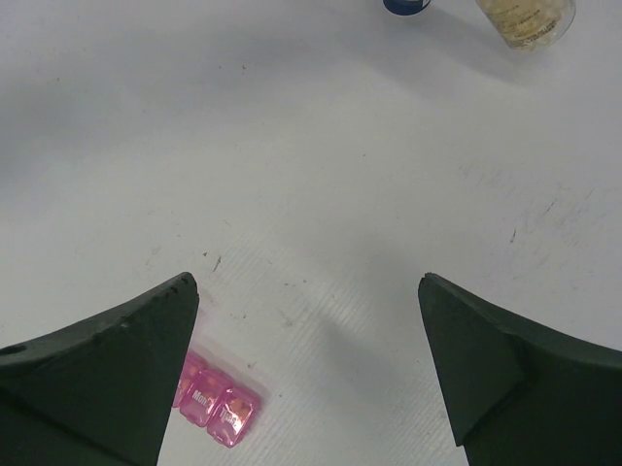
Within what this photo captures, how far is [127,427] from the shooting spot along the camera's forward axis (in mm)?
94

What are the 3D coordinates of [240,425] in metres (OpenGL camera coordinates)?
(-0.057, -0.150, -0.297)

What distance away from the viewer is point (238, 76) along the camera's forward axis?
41.0 cm

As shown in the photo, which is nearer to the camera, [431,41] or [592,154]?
[592,154]

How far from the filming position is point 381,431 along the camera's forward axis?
299 mm

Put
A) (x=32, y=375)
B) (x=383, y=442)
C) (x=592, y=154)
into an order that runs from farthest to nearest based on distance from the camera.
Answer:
(x=592, y=154) > (x=383, y=442) > (x=32, y=375)

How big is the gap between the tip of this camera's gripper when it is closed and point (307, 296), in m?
0.191

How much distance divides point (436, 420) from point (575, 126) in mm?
282

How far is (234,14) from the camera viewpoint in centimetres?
43.3

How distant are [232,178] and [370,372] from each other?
0.224 meters

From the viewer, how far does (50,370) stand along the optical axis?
0.066 meters

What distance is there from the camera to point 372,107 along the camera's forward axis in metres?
0.373

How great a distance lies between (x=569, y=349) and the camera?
77 millimetres

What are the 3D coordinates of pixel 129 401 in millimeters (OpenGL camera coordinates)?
(-46, -42, -95)

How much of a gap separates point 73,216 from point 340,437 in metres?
0.347

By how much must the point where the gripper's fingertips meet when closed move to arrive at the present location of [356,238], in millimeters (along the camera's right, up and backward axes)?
(41, 15, -193)

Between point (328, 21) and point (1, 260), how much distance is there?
437 mm

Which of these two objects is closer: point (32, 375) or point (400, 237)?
point (32, 375)

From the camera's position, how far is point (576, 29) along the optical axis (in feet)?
1.175

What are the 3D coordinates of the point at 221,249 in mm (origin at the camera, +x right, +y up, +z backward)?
(-88, -13, -362)

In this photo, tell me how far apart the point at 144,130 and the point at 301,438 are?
0.348m

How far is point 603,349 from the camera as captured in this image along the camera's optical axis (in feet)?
0.265

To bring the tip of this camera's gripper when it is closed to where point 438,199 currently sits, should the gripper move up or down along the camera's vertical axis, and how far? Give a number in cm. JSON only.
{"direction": "up", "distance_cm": 5.0}

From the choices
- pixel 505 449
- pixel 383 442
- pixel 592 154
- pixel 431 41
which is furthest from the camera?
pixel 431 41

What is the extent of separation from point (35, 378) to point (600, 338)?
0.357 m

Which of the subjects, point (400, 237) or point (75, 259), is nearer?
point (400, 237)

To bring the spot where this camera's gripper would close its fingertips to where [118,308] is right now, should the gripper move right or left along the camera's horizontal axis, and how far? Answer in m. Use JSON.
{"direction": "left", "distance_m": 0.054}
